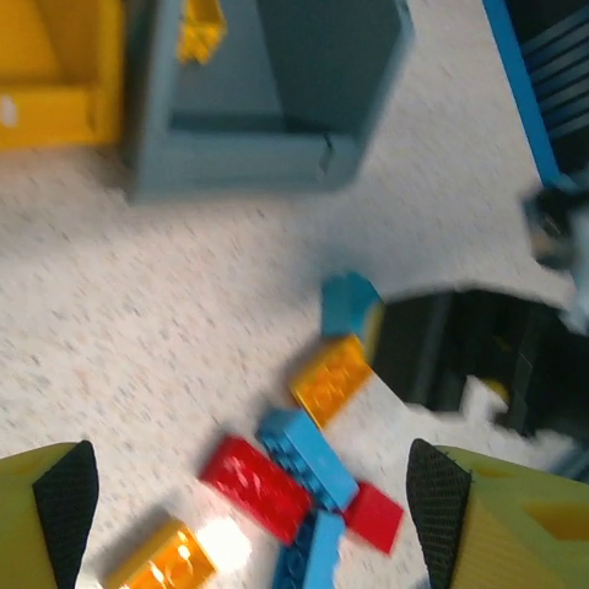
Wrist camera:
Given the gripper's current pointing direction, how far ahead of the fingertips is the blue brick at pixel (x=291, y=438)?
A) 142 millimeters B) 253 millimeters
A) 142 millimeters
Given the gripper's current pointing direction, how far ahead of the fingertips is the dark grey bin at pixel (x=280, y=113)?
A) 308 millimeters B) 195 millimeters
A) 308 millimeters
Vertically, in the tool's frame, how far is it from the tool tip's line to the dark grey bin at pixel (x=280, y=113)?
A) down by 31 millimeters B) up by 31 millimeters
B) up by 31 millimeters
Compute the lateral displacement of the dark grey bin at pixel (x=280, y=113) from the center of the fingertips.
Right by 18 millimeters
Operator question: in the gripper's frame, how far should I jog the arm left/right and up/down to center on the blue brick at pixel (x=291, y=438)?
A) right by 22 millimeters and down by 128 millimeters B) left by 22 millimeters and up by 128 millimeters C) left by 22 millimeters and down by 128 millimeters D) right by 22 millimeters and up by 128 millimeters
A) right by 22 millimeters and down by 128 millimeters
